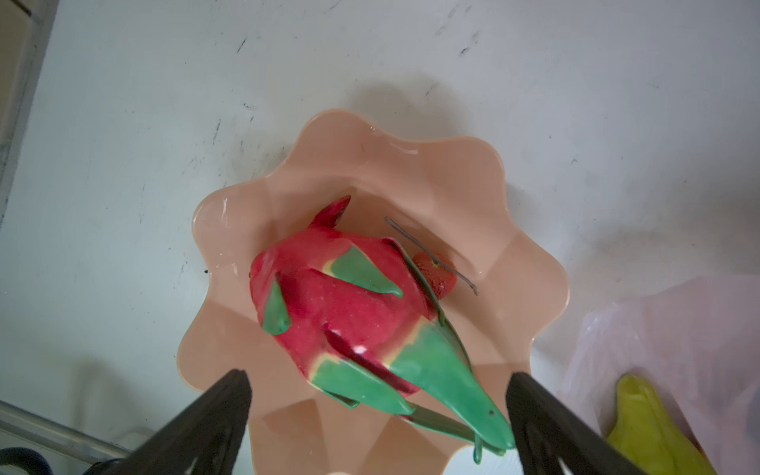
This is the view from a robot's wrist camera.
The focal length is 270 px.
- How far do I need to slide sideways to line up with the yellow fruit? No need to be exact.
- Right by 22cm
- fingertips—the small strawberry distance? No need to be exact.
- Around 11cm
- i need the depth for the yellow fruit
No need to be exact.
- Around 22cm
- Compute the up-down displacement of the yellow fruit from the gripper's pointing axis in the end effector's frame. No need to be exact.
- Down by 14cm
